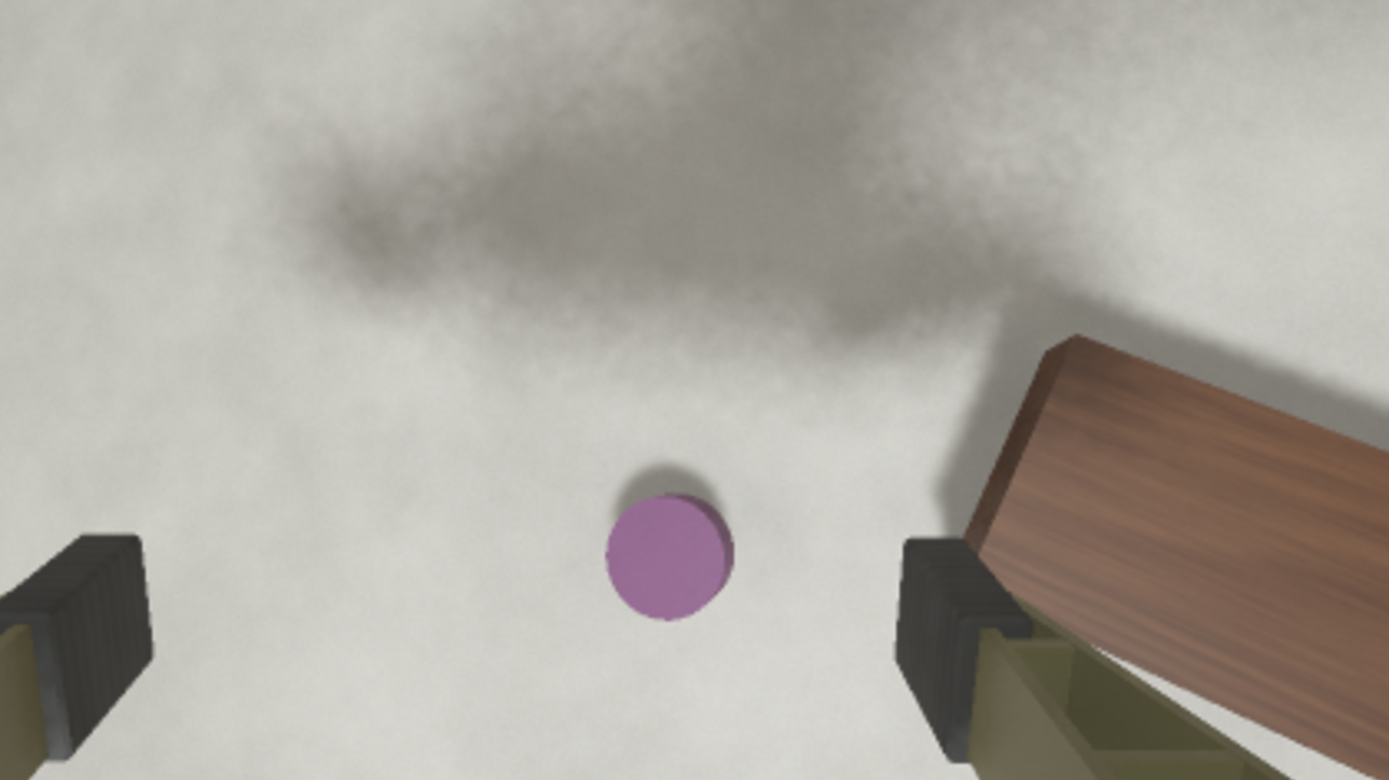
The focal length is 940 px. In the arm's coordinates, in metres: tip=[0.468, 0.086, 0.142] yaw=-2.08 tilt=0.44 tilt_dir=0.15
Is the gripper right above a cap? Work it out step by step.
Cap: at (669, 556)
Where the gripper would land: (679, 532)
Error right in the picture ≈ -0.002 m
Error up in the picture ≈ -0.005 m
Picture right, in the arm's axes = (cos(yaw), sin(yaw)) = (cos(-2.08), sin(-2.08)) = (-0.487, -0.873)
Picture up, in the arm's axes = (-sin(yaw), cos(yaw)) = (0.873, -0.487)
Move = error right × picture right + error up × picture up = -0.002 × (-0.487, -0.873) + (-0.005) × (0.873, -0.487) = (-0.003, 0.004) m
Target = tip + move = (0.468, 0.086) + (-0.003, 0.004) = (0.465, 0.090) m
Length of the move = √((-0.003)² + 0.004²) = 0.005 m
Lined up (within 0.02 m)? 0.005 < 0.02, so yes
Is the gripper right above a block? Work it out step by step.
Block: at (1251, 556)
Where the gripper would land: (679, 532)
Error right in the picture ≈ 0.105 m
Error up in the picture ≈ 0.001 m
Picture right, in the arm's axes = (cos(yaw), sin(yaw)) = (cos(-2.08), sin(-2.08)) = (-0.487, -0.873)
Picture up, in the arm's axes = (-sin(yaw), cos(yaw)) = (0.873, -0.487)
Move = error right × picture right + error up × picture up = 0.105 × (-0.487, -0.873) + 0.001 × (0.873, -0.487) = (-0.050, -0.092) m
Target = tip + move = (0.468, 0.086) + (-0.050, -0.092) = (0.418, -0.006) m
Length of the move = √((-0.050)² + (-0.092)²) = 0.105 m
Lined up (within 0.02 m)? 0.105 ≥ 0.02, so no
